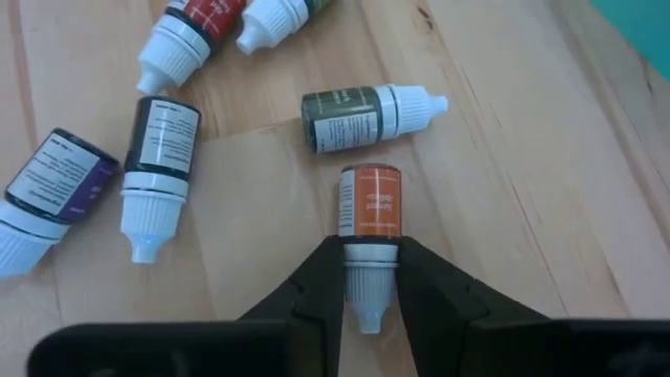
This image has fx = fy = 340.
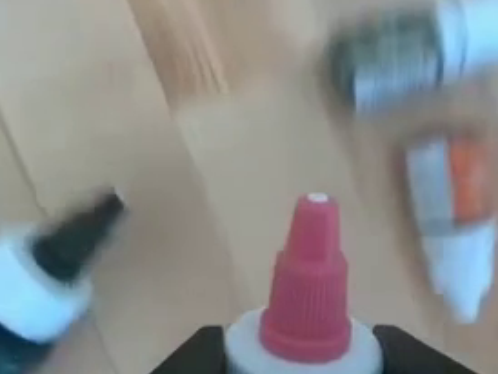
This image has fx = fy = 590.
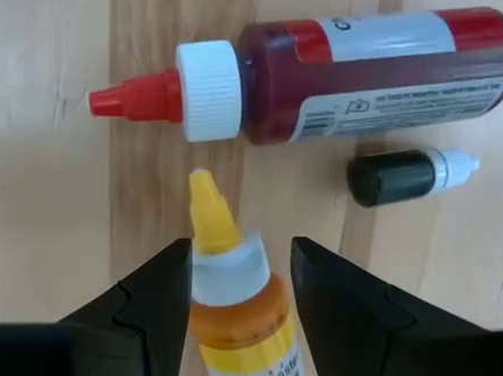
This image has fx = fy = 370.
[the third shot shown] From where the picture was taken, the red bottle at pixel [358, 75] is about 9.6cm away.
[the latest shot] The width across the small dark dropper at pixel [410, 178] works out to 1.7cm.
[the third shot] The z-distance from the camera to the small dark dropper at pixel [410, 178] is 12.6cm.
